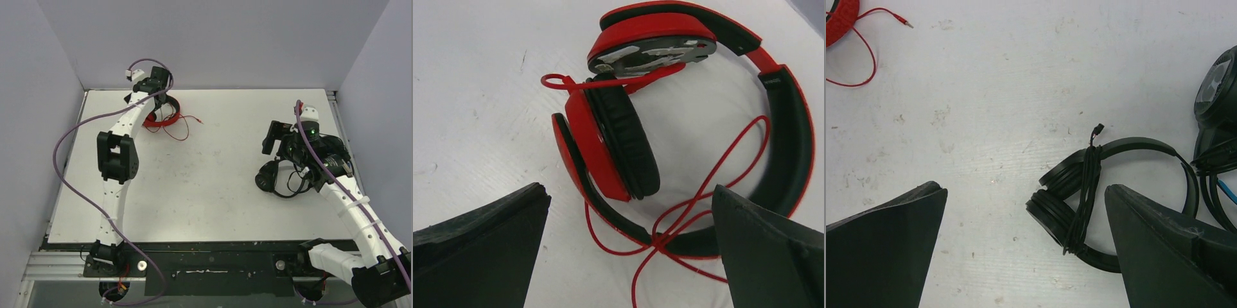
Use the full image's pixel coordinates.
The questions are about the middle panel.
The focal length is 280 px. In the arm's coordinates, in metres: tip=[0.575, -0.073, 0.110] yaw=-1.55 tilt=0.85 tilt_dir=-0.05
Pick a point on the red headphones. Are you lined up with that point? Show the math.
Red headphones: at (597, 147)
Where the gripper would land if it went straight down: (626, 184)
Offset right in the picture ≈ -0.017 m
Offset up in the picture ≈ 0.022 m
Picture right, in the arm's axes = (cos(yaw), sin(yaw)) = (cos(-1.55), sin(-1.55)) = (0.021, -1.000)
Picture up, in the arm's axes = (-sin(yaw), cos(yaw)) = (1.000, 0.021)
Move = offset right × picture right + offset up × picture up = -0.017 × (0.021, -1.000) + 0.022 × (1.000, 0.021) = (0.022, 0.017) m
Target = tip + move = (0.575, -0.073) + (0.022, 0.017) = (0.597, -0.056) m
Length of the move = √(0.022² + 0.017²) = 0.028 m
Lined up (within 0.02 m)? 0.028 ≥ 0.02, so no
